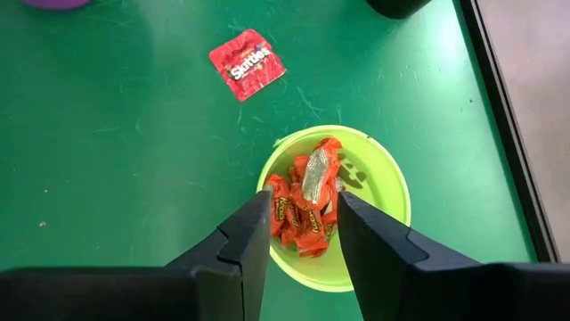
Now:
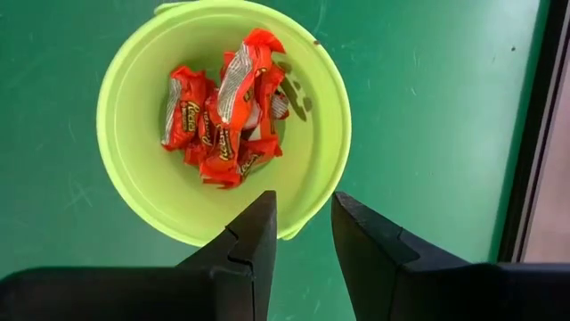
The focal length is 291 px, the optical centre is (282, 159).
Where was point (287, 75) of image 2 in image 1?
[341, 161]
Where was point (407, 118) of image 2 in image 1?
[421, 167]
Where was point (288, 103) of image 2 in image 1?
[341, 180]
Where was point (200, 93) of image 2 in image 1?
[286, 189]
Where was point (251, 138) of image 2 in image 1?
[326, 212]
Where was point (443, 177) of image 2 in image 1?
[465, 204]
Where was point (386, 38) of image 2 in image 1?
[386, 118]
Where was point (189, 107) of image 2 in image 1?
[280, 201]
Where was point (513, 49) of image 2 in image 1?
[471, 101]
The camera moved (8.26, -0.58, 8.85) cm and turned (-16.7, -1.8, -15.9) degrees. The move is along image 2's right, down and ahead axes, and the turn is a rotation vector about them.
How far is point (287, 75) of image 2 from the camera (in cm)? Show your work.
In image 1: (341, 161)
Lens distortion: small
With the camera's turn undone = (341, 161) rotated by (16.7, 1.8, 15.9) degrees = (362, 93)
Disparity in x = 362 − 287 = 75 px
Pixels from centre = 362 − 282 = 80 px
Depth = (focal length × move right − pixels from centre × move ahead) ÷ disparity = (291 × 8.26 − 80 × 8.85) ÷ 75 = (2403.66 − 708) ÷ 75 = 1695.66 ÷ 75 = 22.6 cm
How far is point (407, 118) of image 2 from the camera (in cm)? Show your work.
In image 1: (421, 167)
Lens distortion: small
With the camera's turn undone = (421, 167) rotated by (16.7, 1.8, 15.9) degrees = (439, 122)
Disparity in x = 439 − 407 = 32 px
Pixels from centre = 439 − 282 = 157 px
Depth = (focal length × move right − pixels from centre × move ahead) ÷ disparity = (291 × 8.26 − 157 × 8.85) ÷ 32 = (2403.66 − 1389.45) ÷ 32 = 1014.21 ÷ 32 = 31.7 cm
